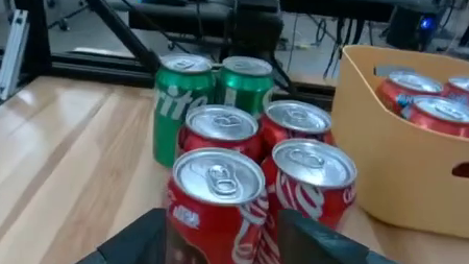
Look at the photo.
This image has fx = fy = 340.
(1) Taking the orange bin near [406, 157] as the reference point, is the red can near [309, 169] to the right or to the left in the picture?
[A] left [B] right
Solution: A
(2) In camera depth, does carrying the orange bin near [406, 157] to the red can near [309, 169] take it farther from the lens or closer to the lens?
[A] closer [B] farther
Solution: A
